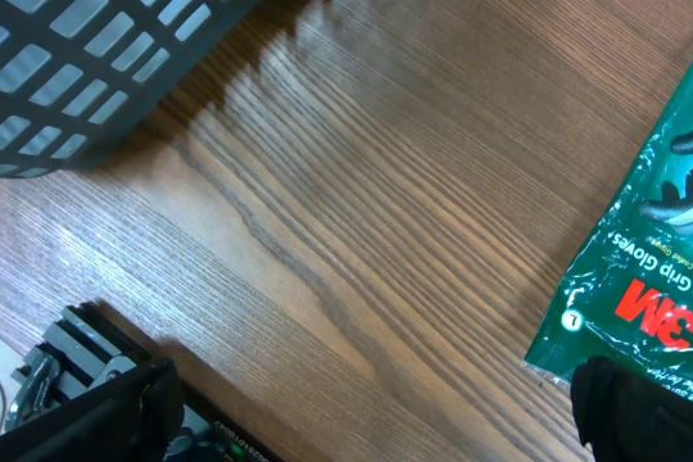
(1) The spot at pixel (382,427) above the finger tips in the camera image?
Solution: No.
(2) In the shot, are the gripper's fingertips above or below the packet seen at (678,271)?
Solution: In the shot, the gripper's fingertips are below the packet seen at (678,271).
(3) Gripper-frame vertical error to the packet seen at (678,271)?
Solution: Shift 0.078 m down.
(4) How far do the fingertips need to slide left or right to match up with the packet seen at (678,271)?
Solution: That's 0.205 m right.
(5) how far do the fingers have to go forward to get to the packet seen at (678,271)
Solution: Looks like 0.175 m.
